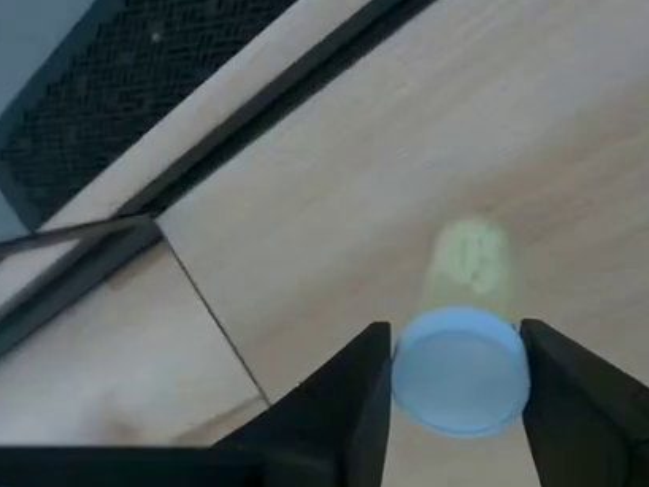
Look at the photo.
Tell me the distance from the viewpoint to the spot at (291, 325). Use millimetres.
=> Approximately 196mm.
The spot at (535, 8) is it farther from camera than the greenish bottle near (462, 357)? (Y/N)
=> Y.
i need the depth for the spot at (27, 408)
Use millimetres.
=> Approximately 361mm.
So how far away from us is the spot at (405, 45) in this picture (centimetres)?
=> Approximately 15.3cm.
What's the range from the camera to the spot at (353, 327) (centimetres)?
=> Approximately 18.4cm.
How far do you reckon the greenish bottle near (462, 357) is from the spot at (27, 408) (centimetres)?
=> Approximately 35.7cm.
